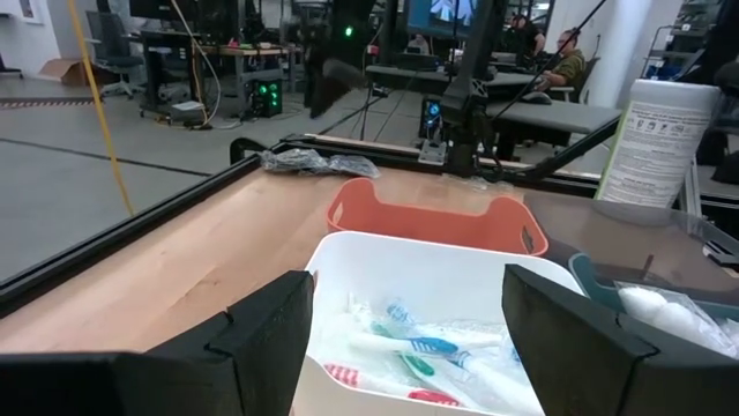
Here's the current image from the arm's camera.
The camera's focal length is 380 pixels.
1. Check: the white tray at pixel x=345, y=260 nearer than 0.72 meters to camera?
Yes.
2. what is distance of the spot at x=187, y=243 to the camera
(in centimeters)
Around 42.7 centimeters.
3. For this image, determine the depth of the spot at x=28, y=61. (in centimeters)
Looks like 440.4 centimeters.
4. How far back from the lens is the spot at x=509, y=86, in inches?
It's about 48.8 inches away.
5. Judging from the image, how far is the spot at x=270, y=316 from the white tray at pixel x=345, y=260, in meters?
Straight line: 0.252 meters.
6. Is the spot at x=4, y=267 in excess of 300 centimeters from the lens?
No.
